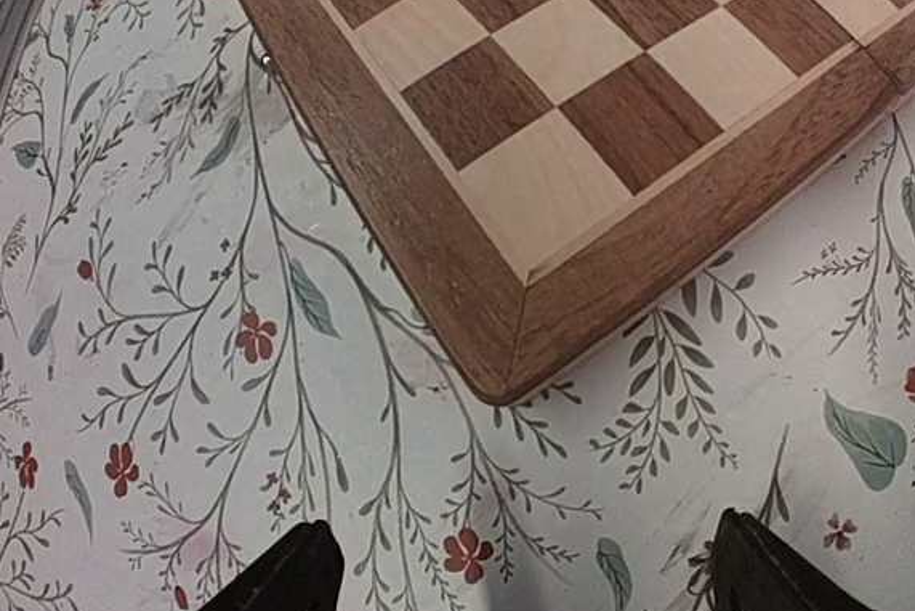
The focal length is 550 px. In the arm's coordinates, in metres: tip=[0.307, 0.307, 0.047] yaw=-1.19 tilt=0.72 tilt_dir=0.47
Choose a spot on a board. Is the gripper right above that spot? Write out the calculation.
Board: pixel (561, 90)
Going straight down, the gripper lands at: (535, 517)
Offset right in the image ≈ 0.011 m
Offset up in the image ≈ 0.106 m
Image right, in the arm's axes = (cos(yaw), sin(yaw)) = (cos(-1.19), sin(-1.19)) = (0.372, -0.928)
Image up, in the arm's axes = (-sin(yaw), cos(yaw)) = (0.928, 0.372)
Move = offset right · image right + offset up · image up = 0.011 · (0.372, -0.928) + 0.106 · (0.928, 0.372) = (0.102, 0.029) m
Goal = tip + move = (0.307, 0.307) + (0.102, 0.029) = (0.409, 0.336) m
Length of the move = √(0.102² + 0.029²) = 0.106 m
Lined up (within 0.02 m)? 0.106 ≥ 0.02, so no
